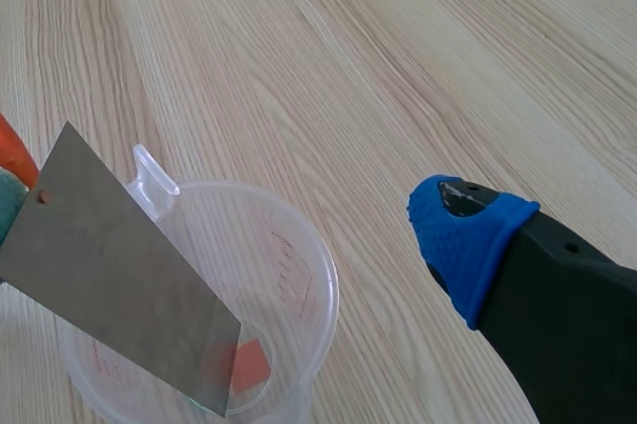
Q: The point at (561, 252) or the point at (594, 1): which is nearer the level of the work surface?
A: The point at (594, 1).
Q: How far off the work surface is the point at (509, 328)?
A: 15.3 centimeters.
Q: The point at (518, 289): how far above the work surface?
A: 16.1 centimeters.
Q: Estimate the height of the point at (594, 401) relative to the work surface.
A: 16.5 centimeters.
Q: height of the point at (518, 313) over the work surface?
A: 15.8 centimeters.
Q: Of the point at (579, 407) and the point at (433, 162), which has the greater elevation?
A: The point at (579, 407).
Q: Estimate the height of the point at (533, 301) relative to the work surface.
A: 16.3 centimeters.
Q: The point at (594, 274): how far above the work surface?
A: 17.7 centimeters.
